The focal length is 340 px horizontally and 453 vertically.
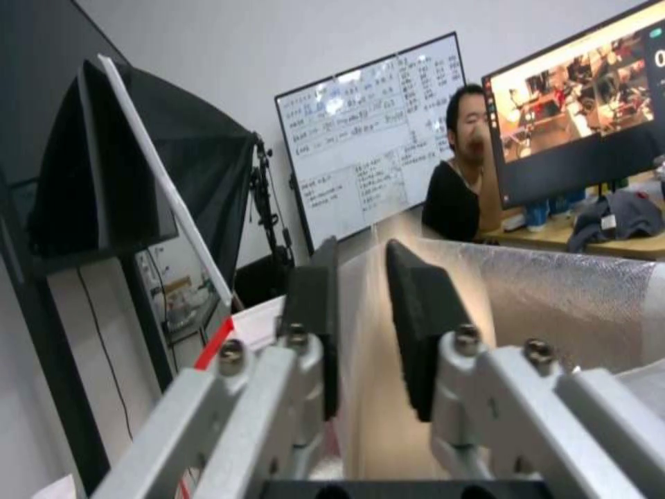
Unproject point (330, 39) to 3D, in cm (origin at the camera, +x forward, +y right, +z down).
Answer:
(245.1, -3.3, -115.0)

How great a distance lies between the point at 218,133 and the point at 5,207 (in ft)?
2.213

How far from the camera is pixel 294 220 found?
2.475 meters

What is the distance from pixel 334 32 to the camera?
2.452 m

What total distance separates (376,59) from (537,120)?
62.08 inches

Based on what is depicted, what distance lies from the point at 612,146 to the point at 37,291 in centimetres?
153.4

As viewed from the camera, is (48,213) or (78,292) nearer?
(48,213)

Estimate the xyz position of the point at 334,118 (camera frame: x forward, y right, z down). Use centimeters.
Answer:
(240.1, 0.3, -70.0)

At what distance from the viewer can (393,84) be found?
246.8cm

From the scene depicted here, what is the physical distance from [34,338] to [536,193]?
1384 millimetres

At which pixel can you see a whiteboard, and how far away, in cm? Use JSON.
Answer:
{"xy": [367, 139], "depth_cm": 244.9}

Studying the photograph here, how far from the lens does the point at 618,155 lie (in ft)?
3.360

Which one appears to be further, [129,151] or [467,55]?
[467,55]

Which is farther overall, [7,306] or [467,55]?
[467,55]

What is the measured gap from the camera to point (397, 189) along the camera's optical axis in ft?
8.316

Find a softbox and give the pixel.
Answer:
(138, 159)

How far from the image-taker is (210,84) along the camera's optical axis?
2.333 m

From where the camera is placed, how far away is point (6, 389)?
674 mm

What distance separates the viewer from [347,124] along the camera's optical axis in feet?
7.932

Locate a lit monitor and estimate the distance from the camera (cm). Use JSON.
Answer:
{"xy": [582, 98], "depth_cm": 104.7}
